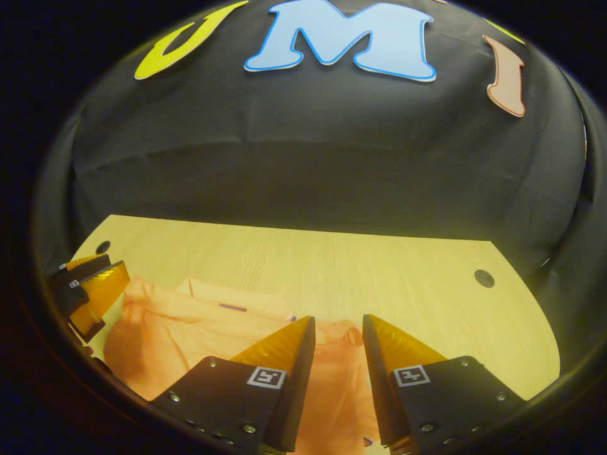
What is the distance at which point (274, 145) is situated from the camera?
0.34 meters

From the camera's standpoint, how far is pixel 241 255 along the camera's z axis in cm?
32.9

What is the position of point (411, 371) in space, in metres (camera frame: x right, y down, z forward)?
(0.041, 0.069, 0.053)

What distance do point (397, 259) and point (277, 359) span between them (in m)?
0.30

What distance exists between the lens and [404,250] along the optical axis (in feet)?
1.14

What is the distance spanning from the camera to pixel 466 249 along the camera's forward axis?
344 millimetres

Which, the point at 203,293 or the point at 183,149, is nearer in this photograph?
the point at 203,293

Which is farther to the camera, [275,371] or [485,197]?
[485,197]

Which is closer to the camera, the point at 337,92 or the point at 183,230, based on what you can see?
the point at 337,92

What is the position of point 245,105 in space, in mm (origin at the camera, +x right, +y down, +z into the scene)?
(-120, -254, 297)

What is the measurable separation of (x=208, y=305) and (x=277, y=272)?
0.12 metres

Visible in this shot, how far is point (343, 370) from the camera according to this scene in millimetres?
158

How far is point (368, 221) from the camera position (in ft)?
1.30

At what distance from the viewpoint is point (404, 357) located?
0.07m

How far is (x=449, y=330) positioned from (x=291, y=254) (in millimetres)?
287

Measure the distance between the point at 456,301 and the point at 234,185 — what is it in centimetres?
47.2

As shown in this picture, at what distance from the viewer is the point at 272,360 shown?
0.08 metres

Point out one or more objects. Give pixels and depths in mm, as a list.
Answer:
- shirt (186, 341): 178 mm
